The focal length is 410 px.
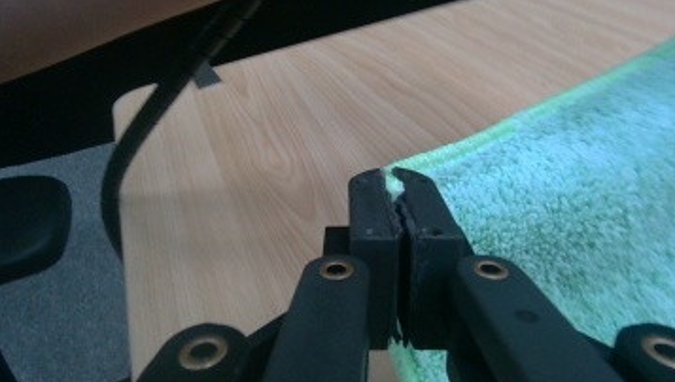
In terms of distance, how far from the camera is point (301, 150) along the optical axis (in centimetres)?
27.5

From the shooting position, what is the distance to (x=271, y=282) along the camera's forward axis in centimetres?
20.0

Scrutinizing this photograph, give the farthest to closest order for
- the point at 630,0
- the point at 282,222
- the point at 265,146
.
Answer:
1. the point at 630,0
2. the point at 265,146
3. the point at 282,222

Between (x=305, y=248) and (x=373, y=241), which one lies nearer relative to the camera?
(x=373, y=241)

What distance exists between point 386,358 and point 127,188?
0.634ft

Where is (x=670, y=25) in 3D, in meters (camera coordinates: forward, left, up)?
(0.358, -0.305, 0.152)

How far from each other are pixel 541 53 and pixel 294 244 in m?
0.276

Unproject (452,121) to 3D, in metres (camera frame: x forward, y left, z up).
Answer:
(0.281, -0.080, 0.048)

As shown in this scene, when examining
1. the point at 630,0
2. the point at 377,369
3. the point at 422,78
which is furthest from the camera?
the point at 630,0

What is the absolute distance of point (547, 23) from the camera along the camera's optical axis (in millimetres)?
385

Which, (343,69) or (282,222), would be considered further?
(343,69)

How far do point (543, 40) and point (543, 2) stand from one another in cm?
10.0

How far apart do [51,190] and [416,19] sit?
35.9 cm

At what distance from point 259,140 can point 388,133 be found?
8.9 centimetres

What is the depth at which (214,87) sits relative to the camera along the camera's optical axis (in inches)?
13.87

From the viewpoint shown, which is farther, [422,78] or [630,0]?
[630,0]

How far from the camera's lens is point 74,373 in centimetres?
84.9

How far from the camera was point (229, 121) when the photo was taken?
1.016 ft

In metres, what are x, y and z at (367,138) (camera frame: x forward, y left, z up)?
(0.276, -0.021, 0.035)

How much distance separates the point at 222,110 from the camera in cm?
32.3

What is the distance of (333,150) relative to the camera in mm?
271

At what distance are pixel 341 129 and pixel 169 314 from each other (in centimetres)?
16.0

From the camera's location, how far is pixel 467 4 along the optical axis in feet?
1.440
